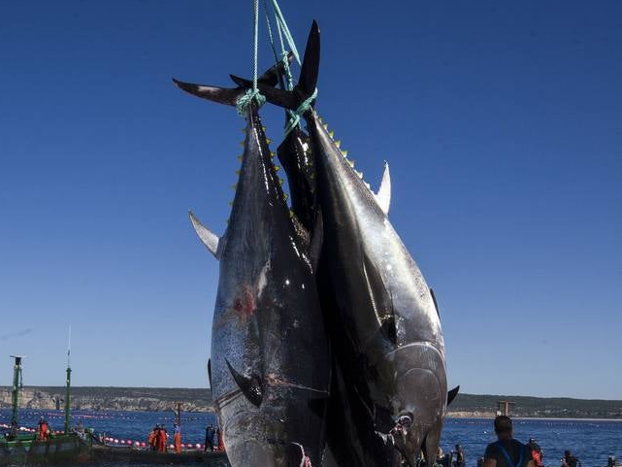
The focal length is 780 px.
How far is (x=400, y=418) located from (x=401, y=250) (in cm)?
73

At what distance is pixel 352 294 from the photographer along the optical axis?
3.12 meters

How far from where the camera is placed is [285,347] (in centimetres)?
287

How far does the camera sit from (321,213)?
3.30 meters

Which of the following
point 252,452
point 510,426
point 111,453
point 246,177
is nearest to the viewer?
point 252,452

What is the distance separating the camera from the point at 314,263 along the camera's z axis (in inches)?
125

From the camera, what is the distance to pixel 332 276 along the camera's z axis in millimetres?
3204

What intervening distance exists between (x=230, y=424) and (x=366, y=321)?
0.67 meters

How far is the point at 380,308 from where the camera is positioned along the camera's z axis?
10.1 ft

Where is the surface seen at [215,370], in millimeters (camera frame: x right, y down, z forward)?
(-374, 538, 3003)

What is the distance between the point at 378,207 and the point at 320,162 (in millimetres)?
314

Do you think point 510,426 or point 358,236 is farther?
point 510,426

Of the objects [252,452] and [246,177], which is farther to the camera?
[246,177]

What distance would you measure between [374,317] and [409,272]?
0.89ft

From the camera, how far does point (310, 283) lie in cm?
307

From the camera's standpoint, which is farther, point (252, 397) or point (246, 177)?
point (246, 177)

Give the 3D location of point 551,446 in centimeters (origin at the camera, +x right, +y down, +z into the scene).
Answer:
(2466, 2187, 7913)

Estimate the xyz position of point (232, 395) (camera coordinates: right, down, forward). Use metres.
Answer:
(-0.30, 0.61, 2.87)

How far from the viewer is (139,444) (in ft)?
166

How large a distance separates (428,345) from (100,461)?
4062 cm

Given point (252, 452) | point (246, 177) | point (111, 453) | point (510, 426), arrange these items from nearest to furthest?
point (252, 452), point (246, 177), point (510, 426), point (111, 453)

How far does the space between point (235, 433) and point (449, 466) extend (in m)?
35.1

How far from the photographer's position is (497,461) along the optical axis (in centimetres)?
695
